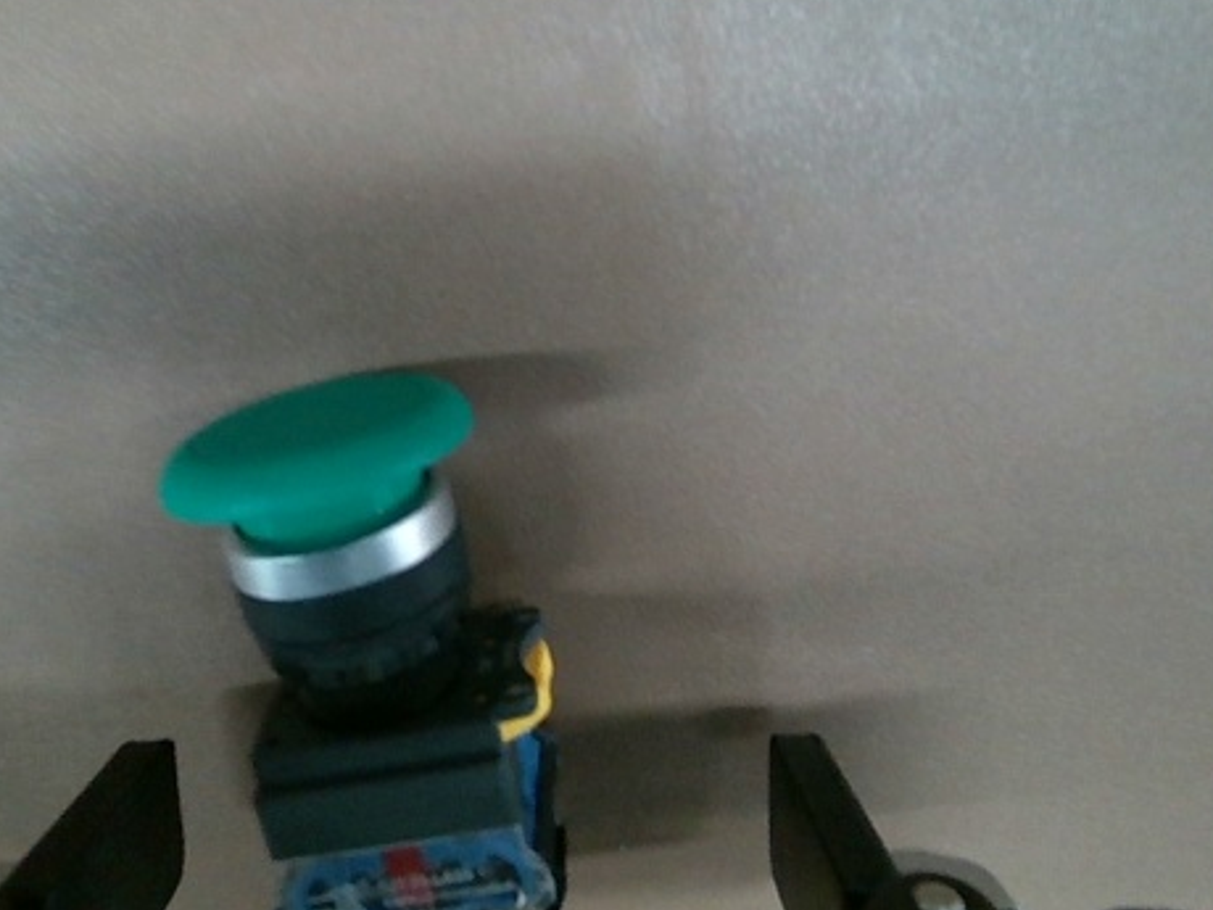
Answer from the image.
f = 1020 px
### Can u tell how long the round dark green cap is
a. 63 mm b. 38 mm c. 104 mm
b

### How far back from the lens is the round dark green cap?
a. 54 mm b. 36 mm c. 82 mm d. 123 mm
d

